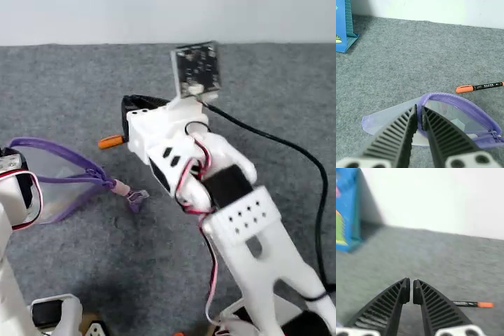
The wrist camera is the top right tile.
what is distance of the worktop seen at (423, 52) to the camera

The camera is separated from the worktop seen at (423, 52) by 33.3 cm.

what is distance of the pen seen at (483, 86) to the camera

The camera is separated from the pen seen at (483, 86) by 30.7 cm.

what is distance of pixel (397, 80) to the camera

The camera is separated from pixel (397, 80) by 31.2 cm.

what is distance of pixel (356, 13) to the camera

The camera is separated from pixel (356, 13) by 36.1 cm.

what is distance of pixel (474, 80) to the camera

The camera is separated from pixel (474, 80) by 32.1 cm.

